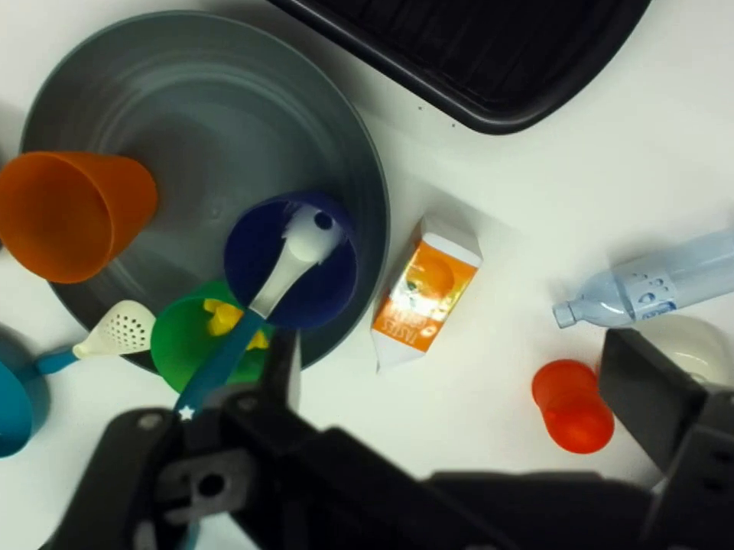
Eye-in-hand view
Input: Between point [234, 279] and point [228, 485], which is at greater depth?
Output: Point [234, 279].
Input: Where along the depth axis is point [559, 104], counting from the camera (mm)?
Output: 321 mm.
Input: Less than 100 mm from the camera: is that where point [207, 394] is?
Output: No.
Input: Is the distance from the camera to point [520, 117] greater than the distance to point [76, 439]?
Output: No.
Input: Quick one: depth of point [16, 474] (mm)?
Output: 510 mm.
